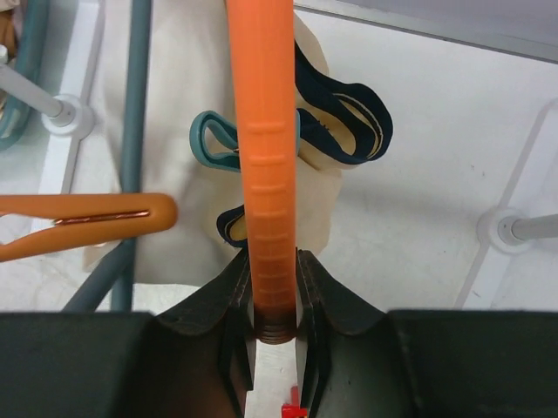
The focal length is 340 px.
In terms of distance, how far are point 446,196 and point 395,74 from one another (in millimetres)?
180

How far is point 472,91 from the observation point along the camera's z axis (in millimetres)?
461

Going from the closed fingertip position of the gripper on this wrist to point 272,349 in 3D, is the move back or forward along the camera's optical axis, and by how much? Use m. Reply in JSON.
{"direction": "forward", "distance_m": 0.285}

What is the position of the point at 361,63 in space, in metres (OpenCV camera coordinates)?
(0.116, -0.200, 0.471)

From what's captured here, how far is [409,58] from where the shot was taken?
469 millimetres

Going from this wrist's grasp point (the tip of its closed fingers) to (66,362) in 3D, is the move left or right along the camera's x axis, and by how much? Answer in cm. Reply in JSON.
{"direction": "left", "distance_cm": 1.6}

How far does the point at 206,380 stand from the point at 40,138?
0.539 m

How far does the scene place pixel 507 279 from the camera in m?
0.433

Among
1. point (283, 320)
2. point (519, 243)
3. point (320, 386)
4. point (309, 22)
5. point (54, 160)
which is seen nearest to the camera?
point (320, 386)

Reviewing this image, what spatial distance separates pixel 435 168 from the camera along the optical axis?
0.452 metres

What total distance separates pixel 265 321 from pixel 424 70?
0.467m

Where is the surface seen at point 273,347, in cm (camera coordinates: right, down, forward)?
(-0.5, 17.8, 43.4)

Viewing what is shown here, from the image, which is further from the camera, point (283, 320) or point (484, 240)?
point (484, 240)

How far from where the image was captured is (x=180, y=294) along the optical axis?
1.462ft

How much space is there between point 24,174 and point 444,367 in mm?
575

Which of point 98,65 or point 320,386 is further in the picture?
point 98,65

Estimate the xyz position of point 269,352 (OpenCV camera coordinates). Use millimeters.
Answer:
(-9, 183, 433)

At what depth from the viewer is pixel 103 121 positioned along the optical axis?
47.4 cm

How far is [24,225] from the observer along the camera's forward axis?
465 mm

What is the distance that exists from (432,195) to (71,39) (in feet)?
1.755

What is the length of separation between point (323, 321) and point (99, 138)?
1.601 feet

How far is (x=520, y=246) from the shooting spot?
1.348 ft

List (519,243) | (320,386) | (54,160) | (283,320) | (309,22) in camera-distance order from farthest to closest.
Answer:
1. (309,22)
2. (54,160)
3. (519,243)
4. (283,320)
5. (320,386)

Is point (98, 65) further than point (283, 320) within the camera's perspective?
Yes

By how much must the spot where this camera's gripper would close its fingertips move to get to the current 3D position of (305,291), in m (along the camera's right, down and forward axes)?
(0.011, 0.006, -0.048)

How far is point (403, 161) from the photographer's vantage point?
1.491ft

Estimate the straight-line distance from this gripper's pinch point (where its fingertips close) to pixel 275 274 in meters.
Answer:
0.043
